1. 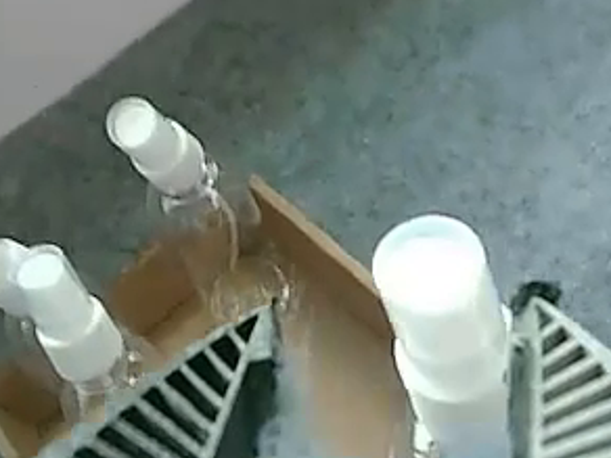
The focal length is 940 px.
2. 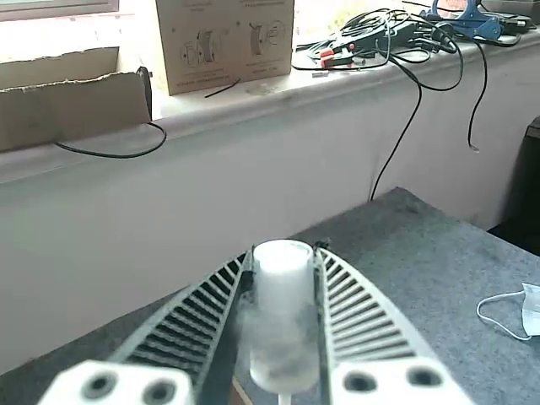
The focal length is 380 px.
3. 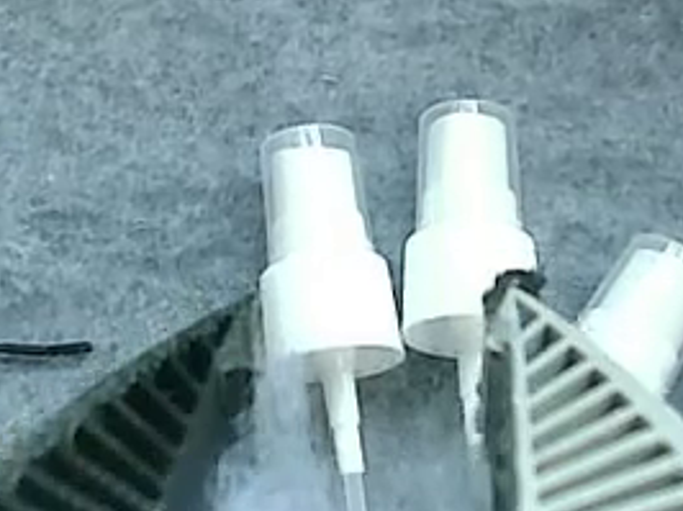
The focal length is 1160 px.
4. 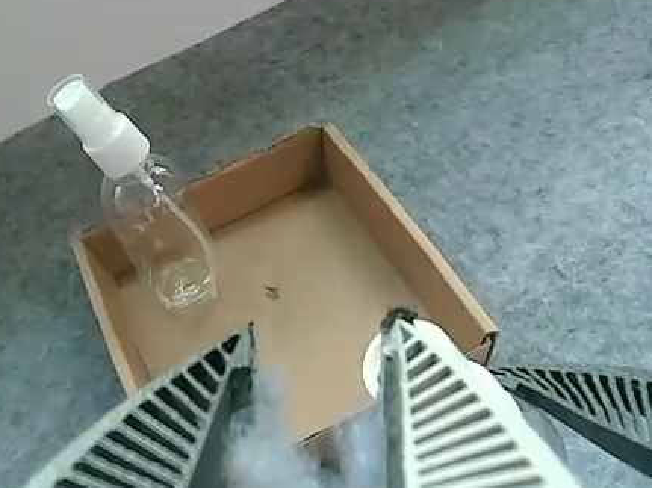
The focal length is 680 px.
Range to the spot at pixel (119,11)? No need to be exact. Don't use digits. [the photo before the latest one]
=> nine inches
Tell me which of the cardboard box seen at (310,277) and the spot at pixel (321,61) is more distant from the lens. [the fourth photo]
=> the spot at pixel (321,61)
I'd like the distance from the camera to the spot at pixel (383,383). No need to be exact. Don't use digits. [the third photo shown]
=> eight inches
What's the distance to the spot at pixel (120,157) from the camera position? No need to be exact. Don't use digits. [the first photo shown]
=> twenty inches
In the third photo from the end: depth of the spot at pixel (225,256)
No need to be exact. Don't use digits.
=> twenty-three inches
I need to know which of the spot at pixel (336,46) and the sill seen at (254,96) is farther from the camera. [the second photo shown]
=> the spot at pixel (336,46)
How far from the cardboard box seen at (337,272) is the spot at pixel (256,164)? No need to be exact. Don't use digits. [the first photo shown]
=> four inches
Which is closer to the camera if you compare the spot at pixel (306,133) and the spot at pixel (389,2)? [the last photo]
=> the spot at pixel (306,133)
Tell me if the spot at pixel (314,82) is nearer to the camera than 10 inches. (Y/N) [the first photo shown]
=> N
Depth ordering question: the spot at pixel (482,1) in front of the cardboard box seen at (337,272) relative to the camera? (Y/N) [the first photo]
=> N
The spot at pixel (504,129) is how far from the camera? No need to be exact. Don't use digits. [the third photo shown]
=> eight inches
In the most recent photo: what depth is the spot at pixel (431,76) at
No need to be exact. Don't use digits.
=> seventeen inches
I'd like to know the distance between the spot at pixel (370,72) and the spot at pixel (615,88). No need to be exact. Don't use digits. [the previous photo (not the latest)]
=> two inches
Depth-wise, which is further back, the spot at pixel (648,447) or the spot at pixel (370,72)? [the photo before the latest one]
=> the spot at pixel (370,72)
